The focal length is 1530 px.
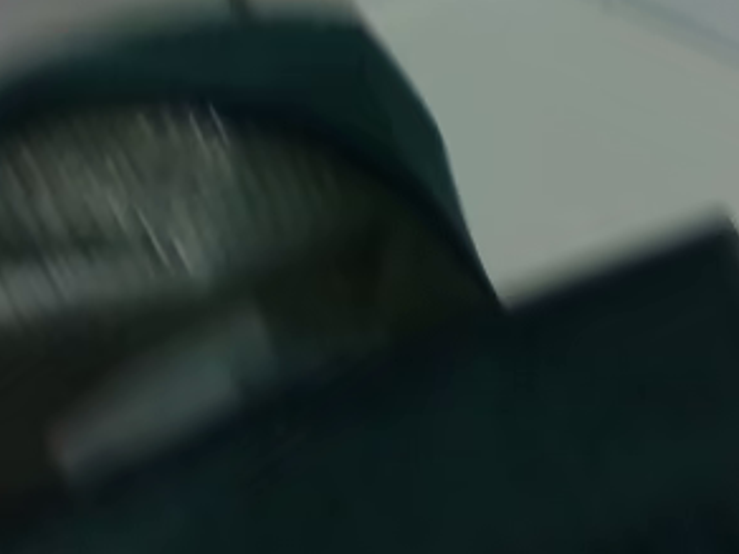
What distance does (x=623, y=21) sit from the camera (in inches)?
28.55

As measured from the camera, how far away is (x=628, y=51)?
2.302 feet

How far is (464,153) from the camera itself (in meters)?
0.681

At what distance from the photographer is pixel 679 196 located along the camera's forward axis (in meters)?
0.602

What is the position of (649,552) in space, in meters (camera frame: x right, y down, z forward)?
(0.050, 0.049, 0.276)

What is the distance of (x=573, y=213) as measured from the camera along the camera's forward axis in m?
0.615

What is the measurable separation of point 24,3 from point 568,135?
0.964m

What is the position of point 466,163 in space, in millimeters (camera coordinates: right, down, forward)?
(43, -50, 673)

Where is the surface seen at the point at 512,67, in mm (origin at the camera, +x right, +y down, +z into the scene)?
(69, -101, 730)

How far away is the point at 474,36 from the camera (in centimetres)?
77.0

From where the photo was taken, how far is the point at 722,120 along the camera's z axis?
633 mm

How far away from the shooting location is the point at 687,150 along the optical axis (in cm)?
62.6

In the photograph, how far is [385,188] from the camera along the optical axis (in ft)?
1.104
